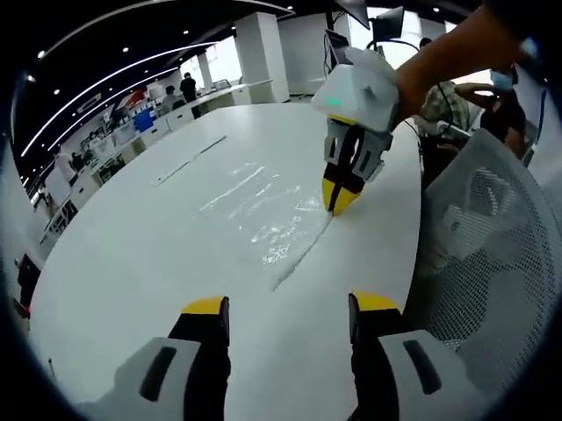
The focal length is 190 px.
- Guess how far the white table at <132, 263> is from the lens. [cm] Leave out the unit.
= 23.9
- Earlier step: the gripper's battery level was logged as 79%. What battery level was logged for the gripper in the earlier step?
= The gripper's battery level was logged as 79%.
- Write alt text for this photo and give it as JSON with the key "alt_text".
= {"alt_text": "A gripper touching a clear plastic item on a white table in an office, with a mesh-backed chair on the right."}
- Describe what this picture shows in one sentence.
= A wide-angle view of an office shows a hand-held gripper reaching down to a clear plastic item on a white table, with another gripper's fingers at the bottom of the frame.
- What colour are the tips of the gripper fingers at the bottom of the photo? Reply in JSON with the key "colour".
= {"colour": "yellow"}
- For the log: distance between the white table at <132, 263> and the point at <269, 273> (cm)? Leave out the unit.
= 26.0
- Please tell me the depth of the point at <351, 231> as seen from the camera. [cm] Leave out the unit.
= 23.7
